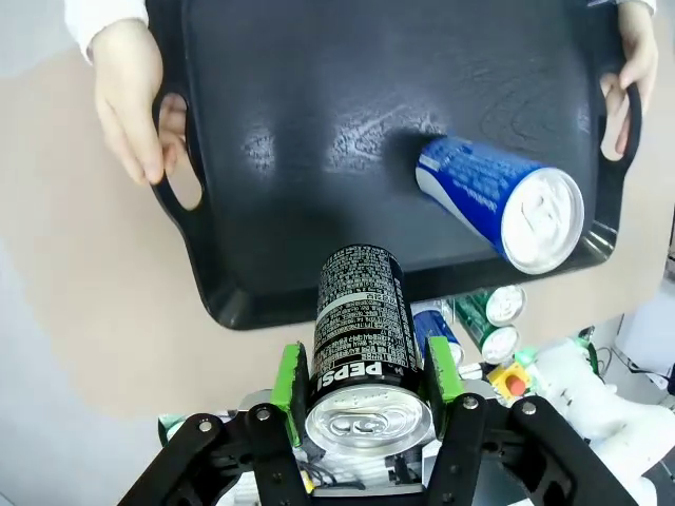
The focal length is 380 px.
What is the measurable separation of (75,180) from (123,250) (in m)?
0.12

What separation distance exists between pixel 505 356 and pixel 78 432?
2181 millimetres

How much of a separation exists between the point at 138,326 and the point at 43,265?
0.607 ft

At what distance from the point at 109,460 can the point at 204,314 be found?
1.94m

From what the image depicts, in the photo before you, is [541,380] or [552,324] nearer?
[552,324]

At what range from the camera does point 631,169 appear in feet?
1.63

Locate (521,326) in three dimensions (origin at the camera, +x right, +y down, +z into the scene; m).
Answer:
(0.301, 0.094, 0.594)

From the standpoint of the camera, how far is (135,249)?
0.47 metres

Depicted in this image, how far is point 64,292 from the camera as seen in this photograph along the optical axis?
1.567 feet

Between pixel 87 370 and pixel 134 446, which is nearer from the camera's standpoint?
pixel 87 370

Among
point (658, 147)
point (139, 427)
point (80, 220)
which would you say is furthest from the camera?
point (139, 427)

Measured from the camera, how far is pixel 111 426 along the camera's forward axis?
160.3 cm

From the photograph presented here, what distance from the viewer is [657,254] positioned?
578 millimetres

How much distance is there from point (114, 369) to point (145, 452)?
5.138ft

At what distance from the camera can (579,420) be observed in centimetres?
62.8

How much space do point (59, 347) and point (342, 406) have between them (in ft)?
2.02

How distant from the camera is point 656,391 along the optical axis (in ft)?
5.30

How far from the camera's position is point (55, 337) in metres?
0.51

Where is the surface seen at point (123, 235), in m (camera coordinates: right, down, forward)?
(-0.299, -0.048, 0.458)

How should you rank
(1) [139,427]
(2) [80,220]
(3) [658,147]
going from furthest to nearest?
1. (1) [139,427]
2. (3) [658,147]
3. (2) [80,220]

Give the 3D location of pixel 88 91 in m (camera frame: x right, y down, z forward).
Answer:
(-0.328, -0.230, 0.372)

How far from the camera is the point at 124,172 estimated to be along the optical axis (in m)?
0.42

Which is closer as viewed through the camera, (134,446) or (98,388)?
(98,388)
